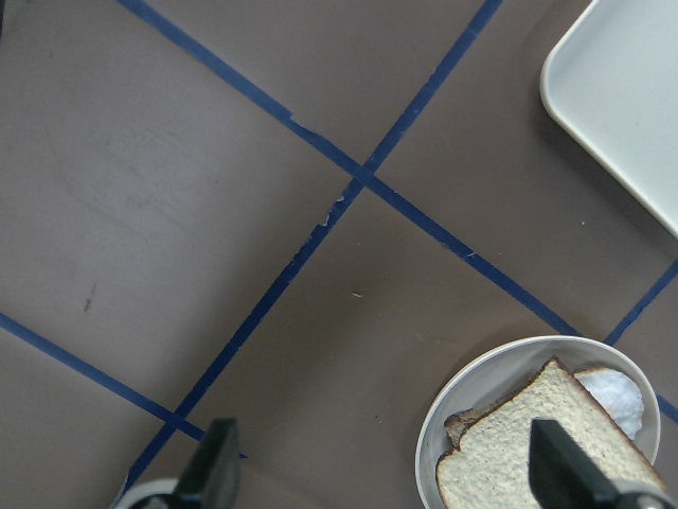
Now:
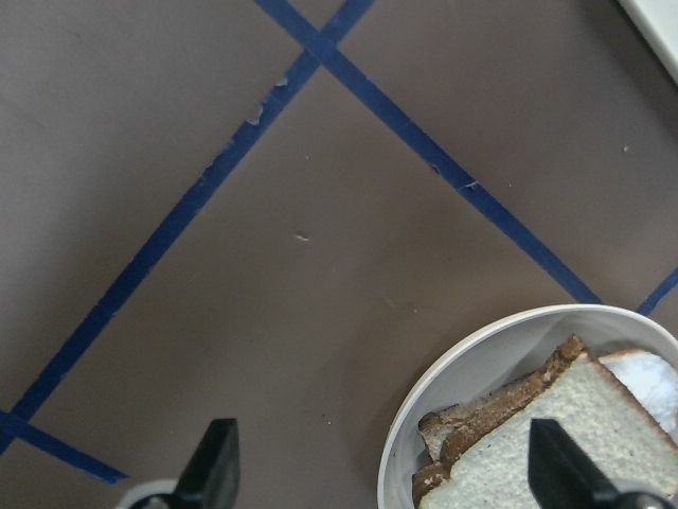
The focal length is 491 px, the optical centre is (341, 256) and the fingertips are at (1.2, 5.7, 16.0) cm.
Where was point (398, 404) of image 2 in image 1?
[428, 407]
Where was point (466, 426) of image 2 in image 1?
[476, 420]
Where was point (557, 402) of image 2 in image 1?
[538, 398]
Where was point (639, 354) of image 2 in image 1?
[604, 371]
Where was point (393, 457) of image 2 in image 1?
[426, 446]
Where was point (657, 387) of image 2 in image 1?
[622, 396]
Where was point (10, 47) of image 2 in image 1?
[179, 192]
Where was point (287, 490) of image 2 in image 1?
[353, 471]
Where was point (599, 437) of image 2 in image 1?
[573, 434]
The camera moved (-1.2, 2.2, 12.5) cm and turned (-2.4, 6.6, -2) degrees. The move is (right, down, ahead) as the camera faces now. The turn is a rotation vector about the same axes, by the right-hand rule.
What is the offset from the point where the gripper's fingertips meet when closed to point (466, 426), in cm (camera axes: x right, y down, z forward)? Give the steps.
Same point in image 1: (476, 420)
Lens distortion: small
Without the rotation = (476, 420) rotated by (2.4, -6.6, 2) degrees = (410, 397)
Parallax in x = 410 - 466 = -56 px
Pixels from centre = 410 - 341 = 69 px
Depth = (focal length * move right - pixels from centre * move ahead) / parallax = (491 * (-1.2) - 69 * 12.5) / (-56) = (-589.2 - 862.5) / (-56) = -1451.7 / (-56) = 25.9 cm
Right of the camera = (x - centre x) * depth / focal length = (466 - 341) * 25.9 / 491 = 6.6 cm
Down from the camera = (y - centre y) * depth / focal length = (426 - 256) * 25.9 / 491 = 9.0 cm
Offset = (right, down, depth) - fingertips = (6.6, 9.0, 25.9) - (1.2, 5.7, 16.0) = (5.4, 3.3, 9.9) cm
Between the fingers? no
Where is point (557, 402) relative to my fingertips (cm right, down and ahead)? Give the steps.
Same point in image 1: (538, 398)
Lens distortion: small
Without the rotation = (538, 398) rotated by (2.4, -6.6, 2) degrees = (469, 377)
Parallax in x = 469 - 557 = -88 px
Pixels from centre = 469 - 341 = 128 px
Depth = (focal length * move right - pixels from centre * move ahead) / parallax = (491 * (-1.2) - 128 * 12.5) / (-88) = (-589.2 - 1600) / (-88) = -2189.2 / (-88) = 24.9 cm
Right of the camera = (x - centre x) * depth / focal length = (557 - 341) * 24.9 / 491 = 11.0 cm
Down from the camera = (y - centre y) * depth / focal length = (402 - 256) * 24.9 / 491 = 7.4 cm
Offset = (right, down, depth) - fingertips = (11.0, 7.4, 24.9) - (1.2, 5.7, 16.0) = (9.8, 1.7, 8.9) cm
Between the fingers? no
